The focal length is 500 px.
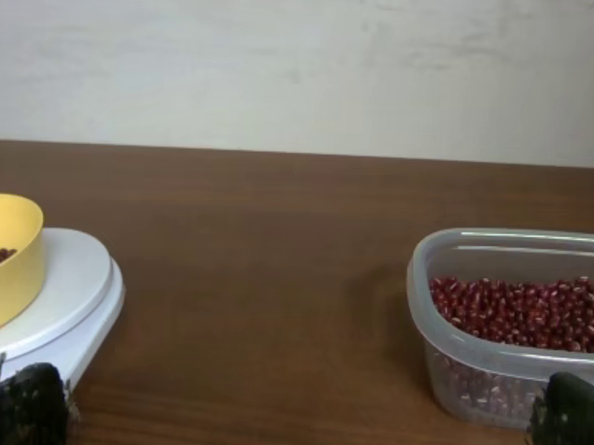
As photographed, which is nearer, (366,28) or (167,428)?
(167,428)

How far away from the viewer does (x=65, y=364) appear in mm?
300

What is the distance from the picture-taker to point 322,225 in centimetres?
47.9

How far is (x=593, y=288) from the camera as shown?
0.316m

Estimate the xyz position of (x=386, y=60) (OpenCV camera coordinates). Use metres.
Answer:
(0.102, -0.185, 0.560)

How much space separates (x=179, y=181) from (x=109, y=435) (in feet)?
1.071

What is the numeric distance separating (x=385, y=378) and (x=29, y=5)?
1.886ft

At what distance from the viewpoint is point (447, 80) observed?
563 mm

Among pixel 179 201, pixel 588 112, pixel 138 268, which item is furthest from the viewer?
pixel 588 112

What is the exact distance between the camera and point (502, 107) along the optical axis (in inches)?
22.48

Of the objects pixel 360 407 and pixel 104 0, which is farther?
pixel 104 0

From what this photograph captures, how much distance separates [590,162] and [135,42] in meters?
0.565

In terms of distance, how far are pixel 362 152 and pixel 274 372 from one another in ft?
1.197

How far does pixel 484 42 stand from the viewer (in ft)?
1.759

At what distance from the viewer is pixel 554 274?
325 millimetres

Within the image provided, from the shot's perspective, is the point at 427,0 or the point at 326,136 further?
the point at 326,136

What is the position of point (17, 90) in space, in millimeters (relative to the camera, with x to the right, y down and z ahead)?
(-358, -169, 637)

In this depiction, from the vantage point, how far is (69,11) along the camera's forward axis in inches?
22.71

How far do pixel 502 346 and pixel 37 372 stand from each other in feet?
0.681

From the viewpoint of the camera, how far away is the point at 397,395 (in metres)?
0.305

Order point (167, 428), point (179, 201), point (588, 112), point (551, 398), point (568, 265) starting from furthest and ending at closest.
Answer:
point (588, 112), point (179, 201), point (568, 265), point (167, 428), point (551, 398)

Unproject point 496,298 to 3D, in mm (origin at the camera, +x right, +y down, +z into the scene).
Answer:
(129, 49, 319)

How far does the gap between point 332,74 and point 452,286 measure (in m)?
0.337
